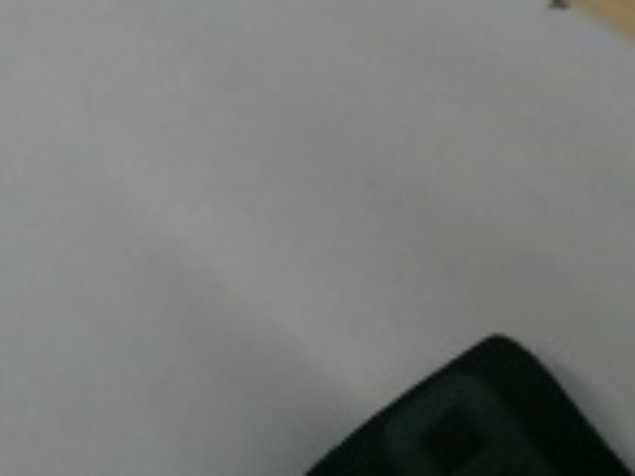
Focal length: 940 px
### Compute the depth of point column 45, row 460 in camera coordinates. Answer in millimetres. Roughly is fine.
139 millimeters

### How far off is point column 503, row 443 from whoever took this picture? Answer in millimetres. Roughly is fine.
125 millimeters

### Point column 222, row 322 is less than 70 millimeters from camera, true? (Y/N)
N

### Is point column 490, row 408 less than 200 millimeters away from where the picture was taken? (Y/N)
Y

